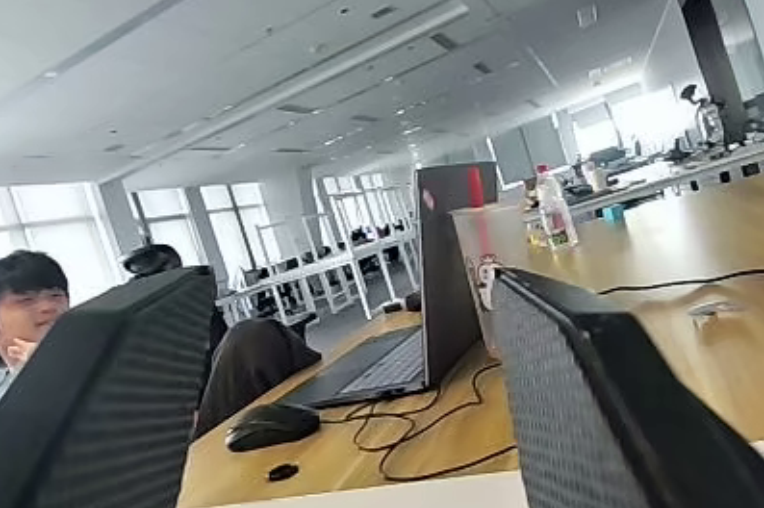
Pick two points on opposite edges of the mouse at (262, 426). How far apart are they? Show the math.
Actual size ~ 10.2 cm
Opposite edges: (228, 434), (316, 415)
Size in the image = sqrt((316 - 228)**2 + (434 - 415)**2) = 90 px
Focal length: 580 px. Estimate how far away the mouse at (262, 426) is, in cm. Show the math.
Depth = focal length * actual size / size in the image = 580 * 10.2 / 90 = 65.7 cm
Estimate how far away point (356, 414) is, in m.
0.628
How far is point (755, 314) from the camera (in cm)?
54.0
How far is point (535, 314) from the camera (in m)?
0.077
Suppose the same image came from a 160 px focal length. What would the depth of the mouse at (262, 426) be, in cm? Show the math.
Depth = focal length * actual size / size in the image = 160 * 10.2 / 90 = 18.1 cm
